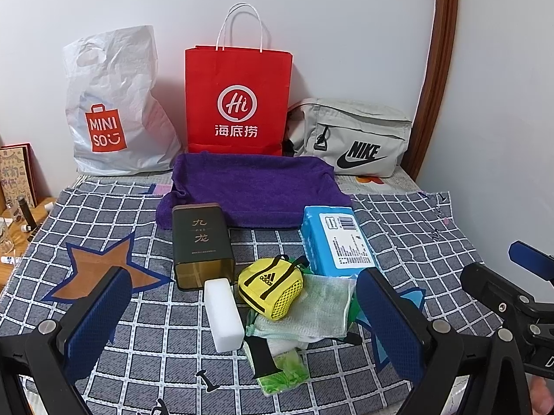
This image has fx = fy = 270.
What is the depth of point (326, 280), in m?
0.296
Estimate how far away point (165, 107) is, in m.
0.657
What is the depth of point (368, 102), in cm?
69.9
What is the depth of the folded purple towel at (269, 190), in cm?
53.8
